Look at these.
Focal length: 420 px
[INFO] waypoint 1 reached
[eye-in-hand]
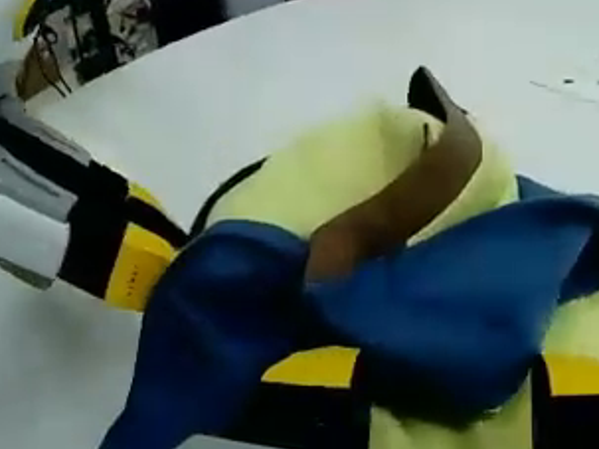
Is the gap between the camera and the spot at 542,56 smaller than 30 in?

yes

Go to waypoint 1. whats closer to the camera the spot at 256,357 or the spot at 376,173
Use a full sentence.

Between the spot at 256,357 and the spot at 376,173, the one closer to the camera is the spot at 256,357.

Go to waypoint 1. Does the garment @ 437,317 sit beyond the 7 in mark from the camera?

no

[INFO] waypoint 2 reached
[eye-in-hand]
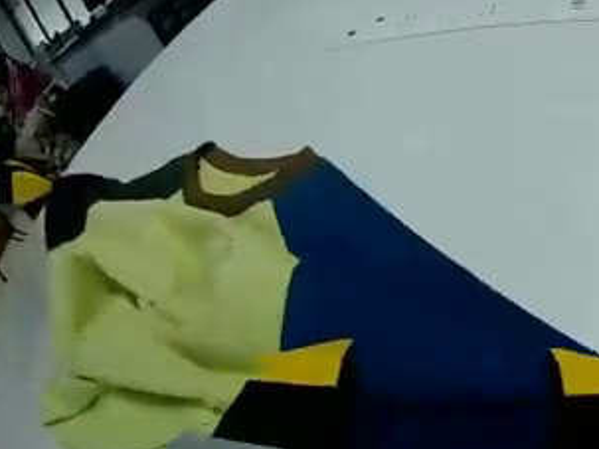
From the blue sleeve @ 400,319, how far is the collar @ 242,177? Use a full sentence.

The vector from the blue sleeve @ 400,319 to the collar @ 242,177 has a length of 7.4 in.

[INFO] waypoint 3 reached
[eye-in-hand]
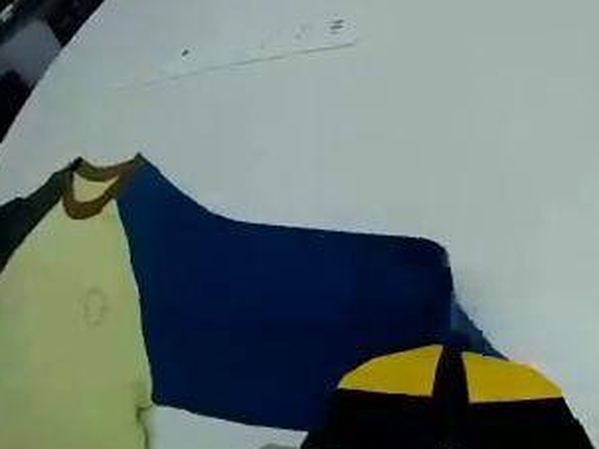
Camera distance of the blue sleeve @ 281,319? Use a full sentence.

The depth of the blue sleeve @ 281,319 is 9.5 in.

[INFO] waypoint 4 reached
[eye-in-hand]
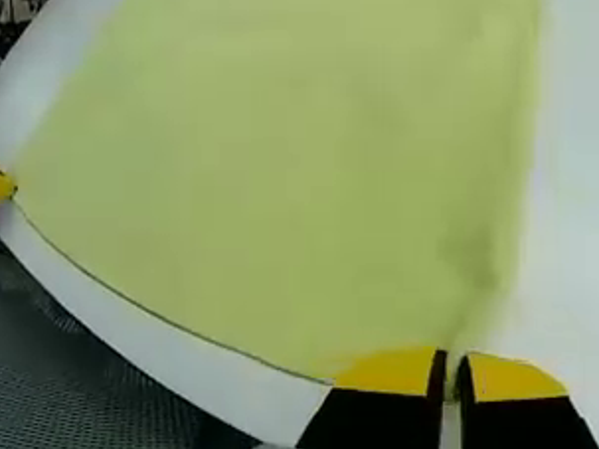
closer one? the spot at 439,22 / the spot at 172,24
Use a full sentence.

Between the spot at 439,22 and the spot at 172,24, the one closer to the camera is the spot at 439,22.

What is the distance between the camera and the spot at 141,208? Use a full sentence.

Looking through the camera, the spot at 141,208 is about 8.0 in away.

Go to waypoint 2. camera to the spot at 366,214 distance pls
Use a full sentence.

The distance between the lens and the spot at 366,214 is 9.3 in.

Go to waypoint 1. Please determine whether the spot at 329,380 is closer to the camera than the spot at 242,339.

yes

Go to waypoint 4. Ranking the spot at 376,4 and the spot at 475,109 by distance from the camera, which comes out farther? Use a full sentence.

Measured from the camera, the farther of the spot at 376,4 and the spot at 475,109 is the spot at 376,4.

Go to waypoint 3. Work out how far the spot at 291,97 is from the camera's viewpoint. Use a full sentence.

The spot at 291,97 sits 13.7 in from the camera.

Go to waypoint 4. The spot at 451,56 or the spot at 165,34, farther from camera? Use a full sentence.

Between the spot at 165,34 and the spot at 451,56, the one that lies farther from the camera is the spot at 165,34.

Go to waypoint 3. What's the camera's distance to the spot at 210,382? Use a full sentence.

Seen from the camera, the spot at 210,382 lies at a depth of 9.5 in.

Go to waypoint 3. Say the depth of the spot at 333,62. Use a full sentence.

By my estimate, the spot at 333,62 is 13.9 in from the camera.

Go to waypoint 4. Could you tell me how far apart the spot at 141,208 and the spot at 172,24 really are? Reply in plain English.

Straight-line distance, the spot at 141,208 to the spot at 172,24: 5.9 in.

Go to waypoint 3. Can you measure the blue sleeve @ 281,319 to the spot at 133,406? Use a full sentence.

The distance from the blue sleeve @ 281,319 to the spot at 133,406 is 5.3 in.

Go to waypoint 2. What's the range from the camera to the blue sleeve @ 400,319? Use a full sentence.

Measured from the camera, the blue sleeve @ 400,319 is 7.1 in away.

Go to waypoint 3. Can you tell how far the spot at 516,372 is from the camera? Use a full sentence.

The z-distance from the camera to the spot at 516,372 is 3.5 in.

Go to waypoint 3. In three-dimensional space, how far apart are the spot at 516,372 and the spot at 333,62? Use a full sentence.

A straight line from the spot at 516,372 to the spot at 333,62 would be 12.7 in long.

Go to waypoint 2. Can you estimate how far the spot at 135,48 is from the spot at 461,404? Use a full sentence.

The estimated distance from the spot at 135,48 to the spot at 461,404 is 91.8 in.

